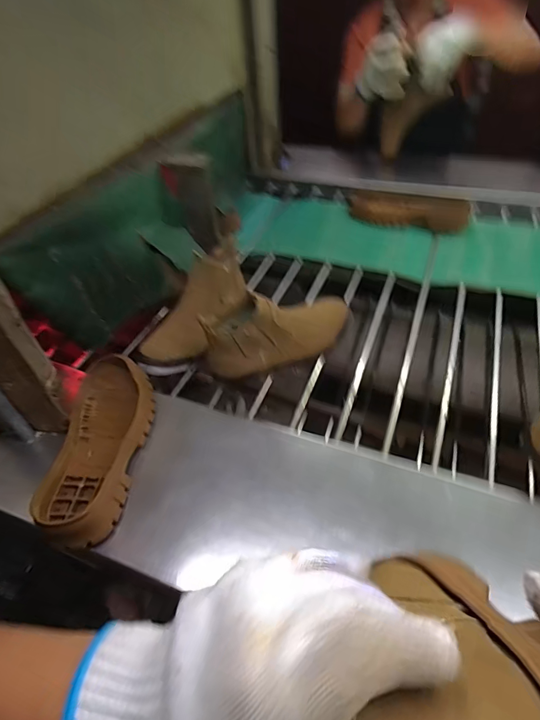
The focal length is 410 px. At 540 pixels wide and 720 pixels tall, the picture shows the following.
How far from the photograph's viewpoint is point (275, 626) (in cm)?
17.3

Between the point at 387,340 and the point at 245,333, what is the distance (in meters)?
0.69

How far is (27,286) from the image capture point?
2.038 ft

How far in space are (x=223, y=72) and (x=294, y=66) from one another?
46.5cm

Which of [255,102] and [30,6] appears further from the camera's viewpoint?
[255,102]

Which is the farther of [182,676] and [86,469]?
[86,469]

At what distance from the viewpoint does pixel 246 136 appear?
117.8 cm

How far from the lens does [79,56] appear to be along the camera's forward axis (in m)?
0.63

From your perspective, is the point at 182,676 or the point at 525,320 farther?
the point at 525,320

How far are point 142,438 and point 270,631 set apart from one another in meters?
0.45

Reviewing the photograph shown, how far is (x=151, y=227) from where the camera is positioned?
784 millimetres

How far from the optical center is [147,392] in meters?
0.63

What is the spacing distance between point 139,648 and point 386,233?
99.6cm

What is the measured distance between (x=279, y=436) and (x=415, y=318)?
1.256ft

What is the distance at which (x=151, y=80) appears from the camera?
2.590 feet

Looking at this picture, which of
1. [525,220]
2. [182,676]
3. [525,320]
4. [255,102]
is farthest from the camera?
[255,102]

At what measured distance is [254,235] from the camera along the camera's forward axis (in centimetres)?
102.6

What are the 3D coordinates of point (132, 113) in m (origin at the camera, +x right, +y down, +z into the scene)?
(-0.258, -0.460, 0.763)

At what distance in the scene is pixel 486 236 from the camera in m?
0.93

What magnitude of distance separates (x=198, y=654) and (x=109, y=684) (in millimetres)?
52

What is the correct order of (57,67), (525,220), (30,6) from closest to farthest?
(30,6)
(57,67)
(525,220)

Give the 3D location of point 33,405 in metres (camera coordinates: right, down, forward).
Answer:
(-0.329, 0.064, 0.569)

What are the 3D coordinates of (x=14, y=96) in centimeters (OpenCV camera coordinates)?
(-33.6, -34.6, 53.7)
